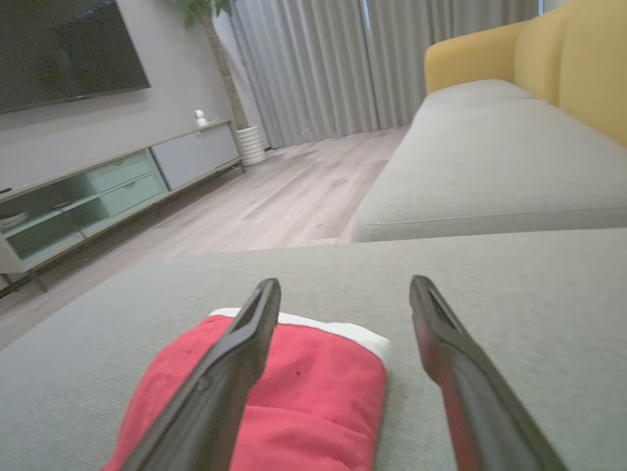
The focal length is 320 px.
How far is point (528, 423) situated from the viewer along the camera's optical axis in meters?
0.053

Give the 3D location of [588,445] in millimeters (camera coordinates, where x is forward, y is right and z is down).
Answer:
(149, 150, 114)

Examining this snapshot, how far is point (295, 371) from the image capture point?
7.96 inches

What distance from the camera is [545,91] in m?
1.326

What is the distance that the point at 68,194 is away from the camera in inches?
79.98

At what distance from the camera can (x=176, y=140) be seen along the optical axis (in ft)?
8.275

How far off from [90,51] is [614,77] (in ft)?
9.351

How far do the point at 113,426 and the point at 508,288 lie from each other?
1.190 ft

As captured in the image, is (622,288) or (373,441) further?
(622,288)

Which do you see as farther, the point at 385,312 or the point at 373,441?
the point at 385,312

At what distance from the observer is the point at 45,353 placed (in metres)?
0.412

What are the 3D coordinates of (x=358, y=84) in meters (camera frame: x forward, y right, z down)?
(3.559, 0.488, -1.624)

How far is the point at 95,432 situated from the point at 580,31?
150.1cm

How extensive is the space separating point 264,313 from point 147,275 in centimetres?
53.9

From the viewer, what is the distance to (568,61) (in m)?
1.095

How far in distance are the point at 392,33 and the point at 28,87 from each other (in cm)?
295.9

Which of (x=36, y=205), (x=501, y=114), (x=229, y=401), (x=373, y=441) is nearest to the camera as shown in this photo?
(x=229, y=401)

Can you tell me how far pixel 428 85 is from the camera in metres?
2.623

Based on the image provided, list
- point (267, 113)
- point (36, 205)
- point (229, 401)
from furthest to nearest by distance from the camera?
1. point (267, 113)
2. point (36, 205)
3. point (229, 401)

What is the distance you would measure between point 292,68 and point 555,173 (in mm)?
3717

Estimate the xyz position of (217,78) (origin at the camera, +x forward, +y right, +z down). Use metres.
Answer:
(3.458, -0.966, -1.585)

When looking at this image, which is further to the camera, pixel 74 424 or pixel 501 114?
pixel 501 114

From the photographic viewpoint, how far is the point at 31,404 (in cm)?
32.6
